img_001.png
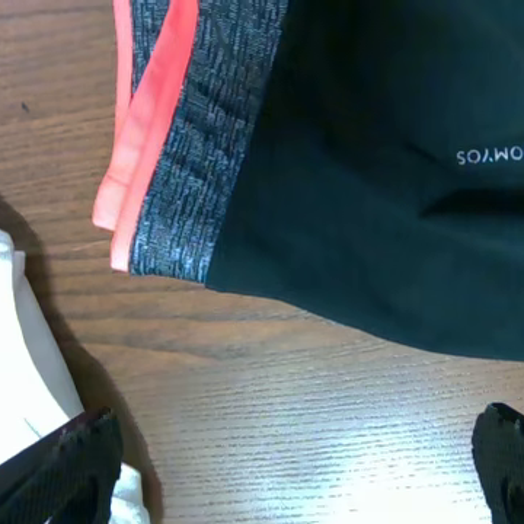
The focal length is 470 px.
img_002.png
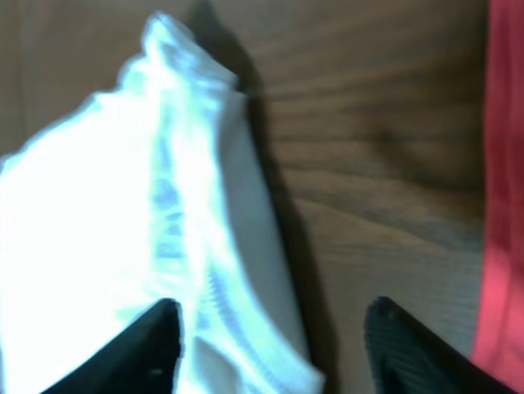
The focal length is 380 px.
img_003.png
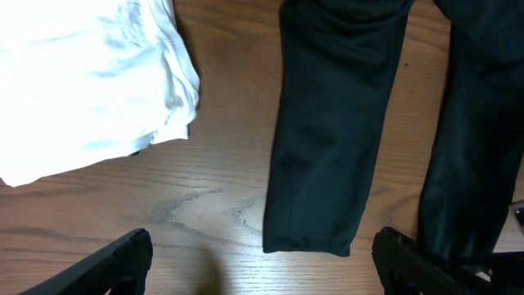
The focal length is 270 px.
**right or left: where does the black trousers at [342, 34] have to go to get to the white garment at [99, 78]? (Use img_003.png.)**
left

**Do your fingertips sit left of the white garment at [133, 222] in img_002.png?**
nope

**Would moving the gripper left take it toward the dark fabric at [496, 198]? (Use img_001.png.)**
nope

